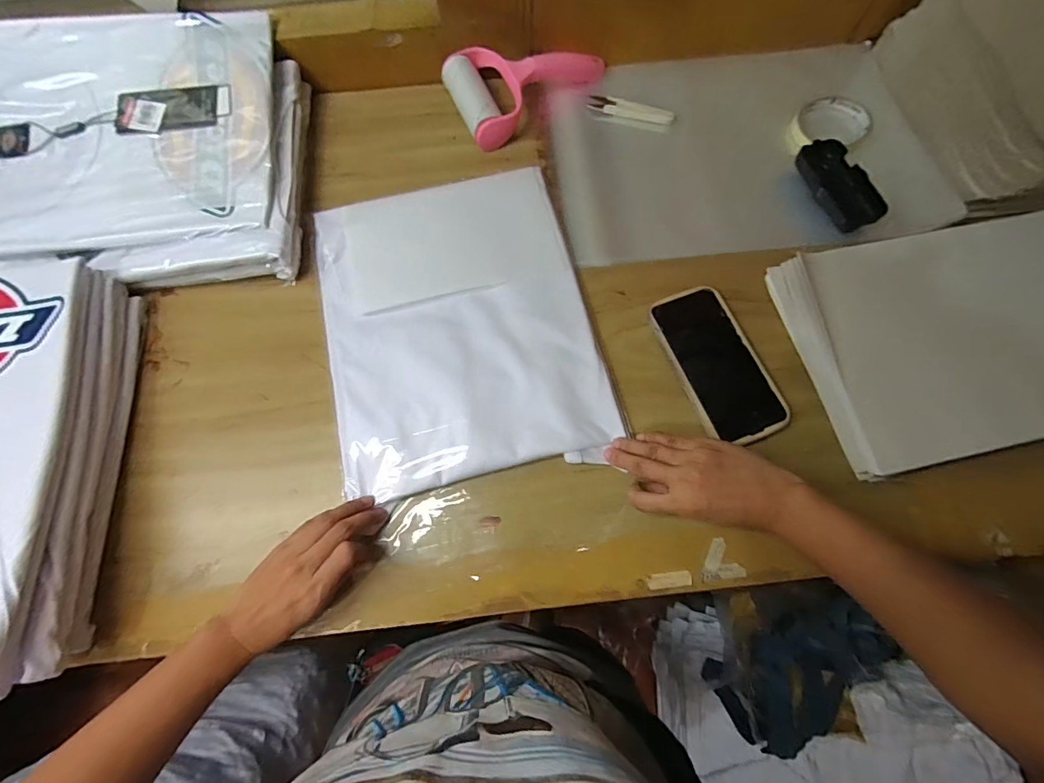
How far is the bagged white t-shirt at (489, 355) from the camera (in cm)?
44.2
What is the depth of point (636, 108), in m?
0.52
